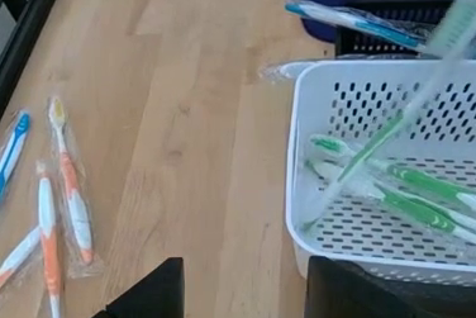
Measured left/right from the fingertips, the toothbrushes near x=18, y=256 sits 168 mm left.
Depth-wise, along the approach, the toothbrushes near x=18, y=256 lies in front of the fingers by 209 mm.
